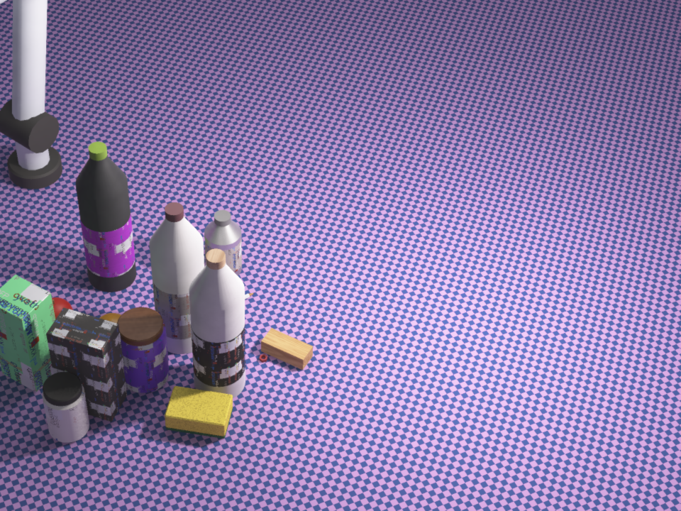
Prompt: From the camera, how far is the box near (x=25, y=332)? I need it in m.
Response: 2.05

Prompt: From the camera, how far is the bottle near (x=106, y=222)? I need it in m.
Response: 2.20

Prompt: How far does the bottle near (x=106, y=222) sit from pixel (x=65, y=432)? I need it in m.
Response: 0.37

